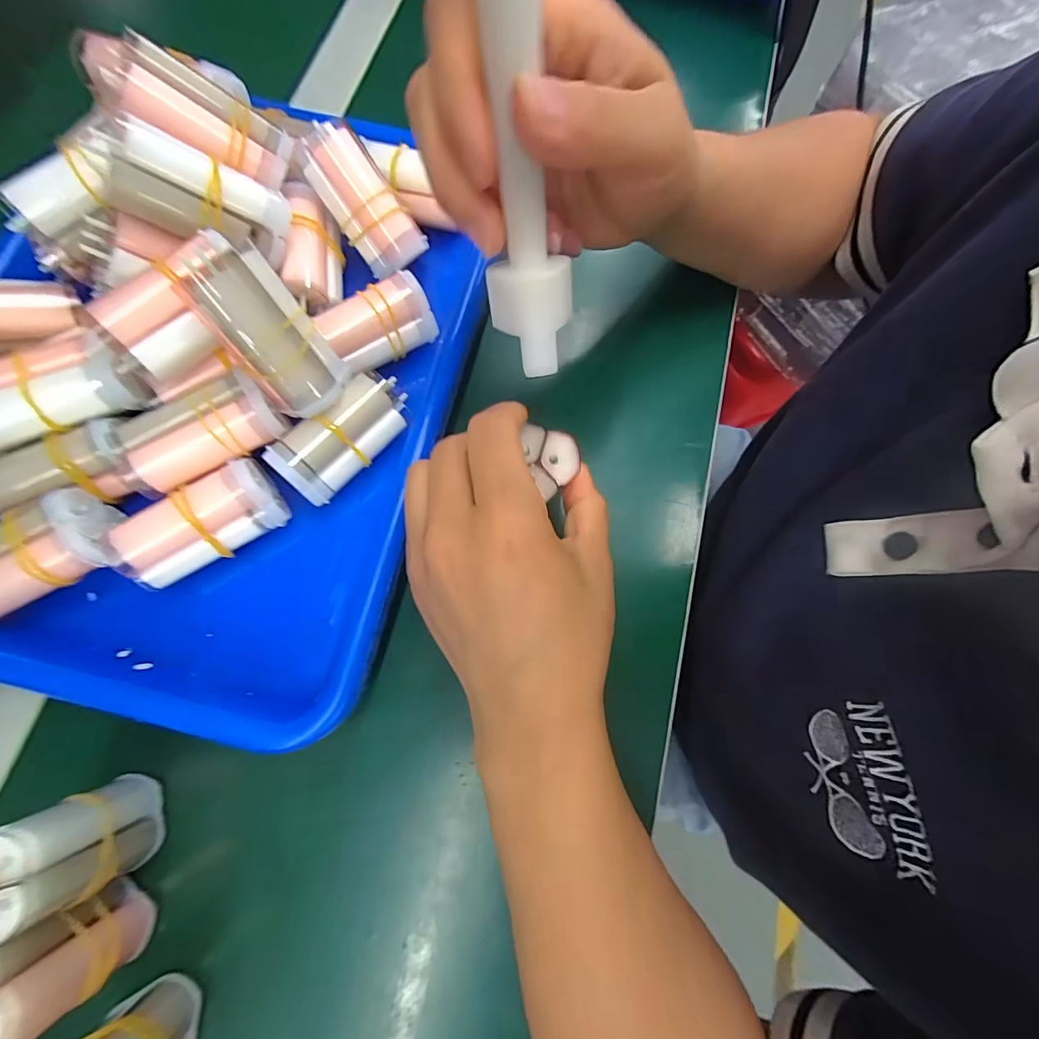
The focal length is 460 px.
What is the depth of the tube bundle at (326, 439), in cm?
21.7
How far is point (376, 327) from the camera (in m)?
0.223
